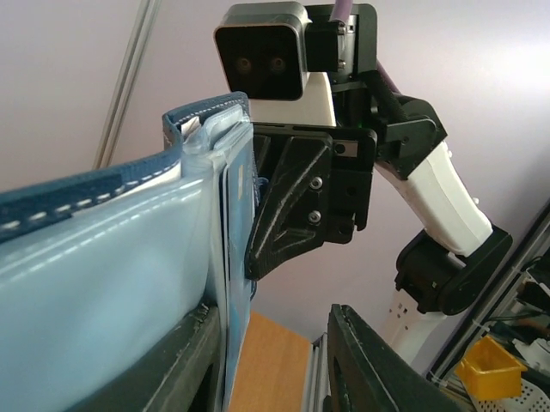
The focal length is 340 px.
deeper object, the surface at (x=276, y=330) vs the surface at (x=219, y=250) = surface at (x=276, y=330)
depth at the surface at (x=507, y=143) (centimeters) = 71.0
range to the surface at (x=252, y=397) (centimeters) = 61.1
